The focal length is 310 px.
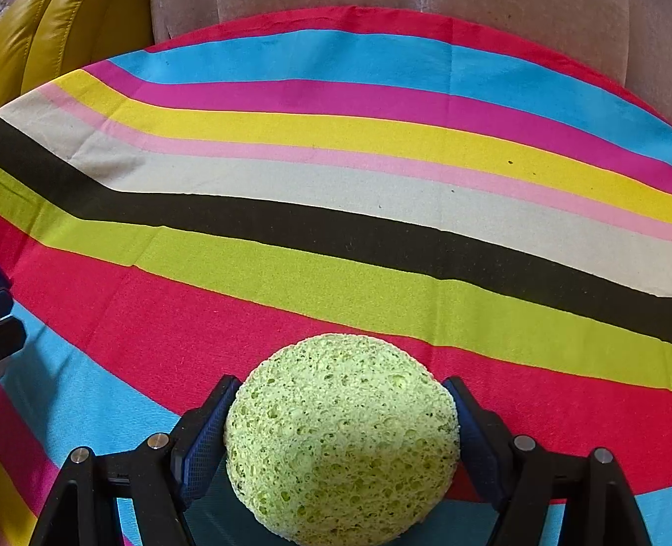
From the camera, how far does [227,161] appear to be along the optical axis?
23.8 cm

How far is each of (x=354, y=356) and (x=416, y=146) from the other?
20.2 cm

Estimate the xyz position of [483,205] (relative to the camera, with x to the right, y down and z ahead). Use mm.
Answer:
(102, -48, 191)

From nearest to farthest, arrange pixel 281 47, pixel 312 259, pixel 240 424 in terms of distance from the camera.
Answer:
pixel 240 424
pixel 312 259
pixel 281 47

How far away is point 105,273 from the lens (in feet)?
0.53

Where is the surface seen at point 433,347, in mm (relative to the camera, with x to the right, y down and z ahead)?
(42, 32, 124)

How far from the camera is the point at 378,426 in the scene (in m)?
0.07

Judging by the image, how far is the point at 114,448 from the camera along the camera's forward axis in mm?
90

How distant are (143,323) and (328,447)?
0.398 feet

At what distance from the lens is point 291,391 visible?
0.08 m

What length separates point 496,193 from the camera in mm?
199

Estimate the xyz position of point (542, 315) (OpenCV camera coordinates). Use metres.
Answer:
(0.108, 0.020, 0.132)

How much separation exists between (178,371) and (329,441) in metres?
0.09

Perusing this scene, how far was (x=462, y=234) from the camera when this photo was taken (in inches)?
6.83

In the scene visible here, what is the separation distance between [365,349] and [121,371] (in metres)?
0.12

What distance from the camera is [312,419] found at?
0.237 feet

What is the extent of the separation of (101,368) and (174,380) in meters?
0.05

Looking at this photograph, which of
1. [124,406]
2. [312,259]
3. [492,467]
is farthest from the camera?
[312,259]

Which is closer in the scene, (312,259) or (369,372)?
(369,372)

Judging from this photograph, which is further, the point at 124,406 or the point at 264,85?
the point at 264,85

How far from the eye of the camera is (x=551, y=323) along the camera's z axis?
5.07 inches

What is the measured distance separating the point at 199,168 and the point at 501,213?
245 millimetres

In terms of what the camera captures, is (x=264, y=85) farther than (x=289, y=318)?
Yes
